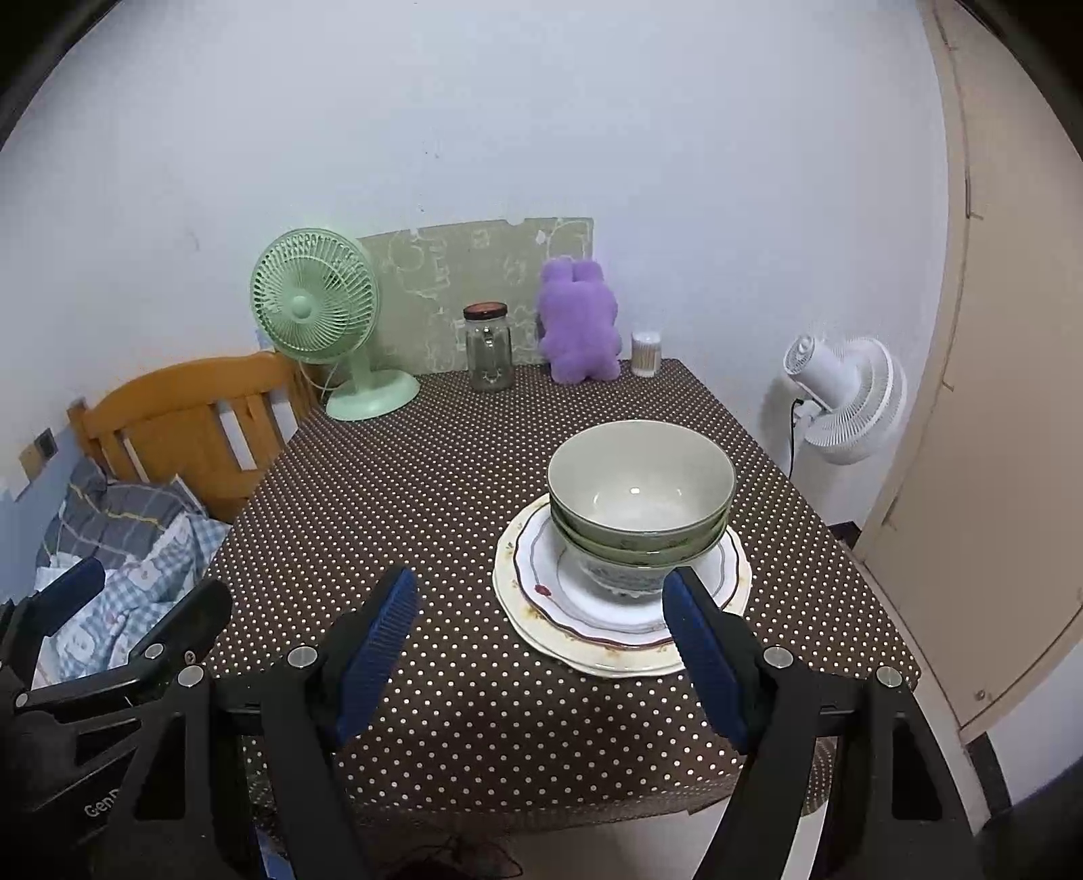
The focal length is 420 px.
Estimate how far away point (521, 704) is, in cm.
25.8
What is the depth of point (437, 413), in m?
0.634
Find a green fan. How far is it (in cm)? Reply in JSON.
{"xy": [315, 319], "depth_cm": 50.5}
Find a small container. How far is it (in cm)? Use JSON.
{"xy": [647, 353], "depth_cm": 70.0}
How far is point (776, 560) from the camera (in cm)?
35.1
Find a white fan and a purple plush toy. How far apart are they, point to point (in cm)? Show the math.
White fan: at (847, 400), depth: about 66.6 cm
Purple plush toy: at (581, 325), depth: about 66.5 cm
Difference across the image: about 55.9 cm
Depth difference = 66.6 - 66.5 = 0.1 cm
Straight-line distance = sqrt(difference across the image^2 + depth difference^2) = sqrt(55.9^2 + 0.1^2) = 55.9 cm
